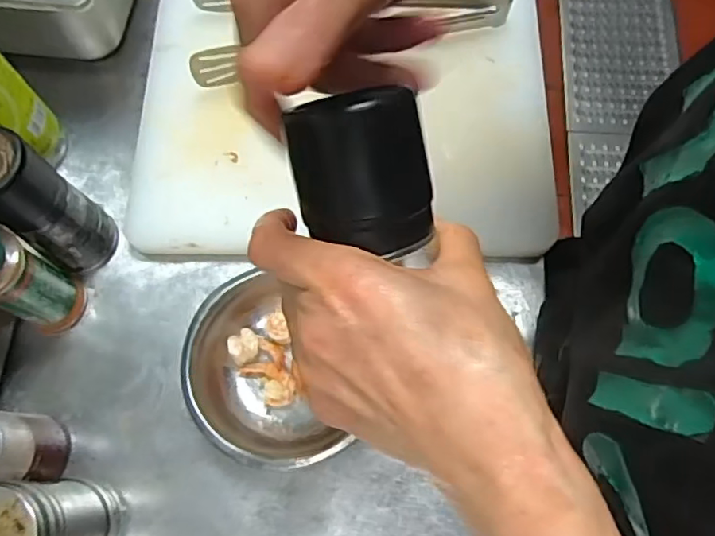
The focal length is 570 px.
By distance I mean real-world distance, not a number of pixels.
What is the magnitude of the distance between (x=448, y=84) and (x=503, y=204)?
0.365 ft

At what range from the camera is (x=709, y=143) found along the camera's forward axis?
0.692ft

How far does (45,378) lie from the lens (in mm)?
438

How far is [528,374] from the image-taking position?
0.601 feet

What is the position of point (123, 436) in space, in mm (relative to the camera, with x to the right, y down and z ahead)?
(-175, 126, 421)

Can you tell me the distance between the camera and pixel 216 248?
1.506 feet

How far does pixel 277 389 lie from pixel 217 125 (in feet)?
0.753

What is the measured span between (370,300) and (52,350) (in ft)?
1.184

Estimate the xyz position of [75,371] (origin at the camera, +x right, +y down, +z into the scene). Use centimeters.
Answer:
(-22.0, 8.1, 44.1)

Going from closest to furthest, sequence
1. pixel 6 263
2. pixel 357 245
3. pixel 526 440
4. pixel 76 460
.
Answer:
pixel 526 440 < pixel 357 245 < pixel 6 263 < pixel 76 460

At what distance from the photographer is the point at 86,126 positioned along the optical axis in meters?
0.514

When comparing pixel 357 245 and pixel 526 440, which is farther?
pixel 357 245

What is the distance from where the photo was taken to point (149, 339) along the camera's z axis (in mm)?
444

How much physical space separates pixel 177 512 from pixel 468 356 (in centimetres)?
31.3

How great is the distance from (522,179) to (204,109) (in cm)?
27.7

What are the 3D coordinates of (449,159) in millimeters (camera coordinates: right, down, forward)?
(76, -89, 473)

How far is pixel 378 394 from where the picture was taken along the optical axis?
19.1 cm

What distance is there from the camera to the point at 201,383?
0.401 meters

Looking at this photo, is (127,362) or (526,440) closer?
(526,440)

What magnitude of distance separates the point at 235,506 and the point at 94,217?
24.5 cm

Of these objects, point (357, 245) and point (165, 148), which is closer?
point (357, 245)

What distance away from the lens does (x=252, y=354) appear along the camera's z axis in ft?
1.413

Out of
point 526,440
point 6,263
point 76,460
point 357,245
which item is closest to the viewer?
point 526,440
